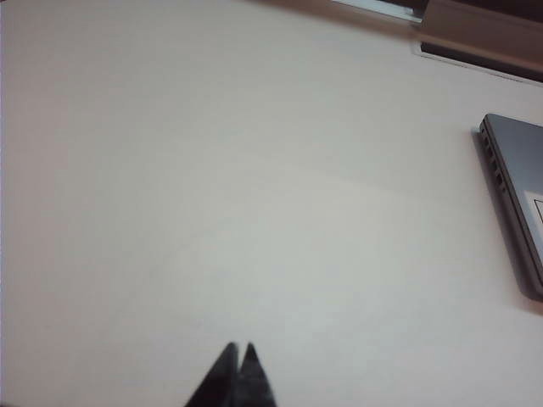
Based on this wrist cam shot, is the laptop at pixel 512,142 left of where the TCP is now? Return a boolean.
false
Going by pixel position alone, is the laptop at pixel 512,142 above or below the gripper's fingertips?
above
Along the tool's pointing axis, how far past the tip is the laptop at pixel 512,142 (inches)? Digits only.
11.5
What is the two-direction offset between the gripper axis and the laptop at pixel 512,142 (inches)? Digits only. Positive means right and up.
[9.1, -1.9]
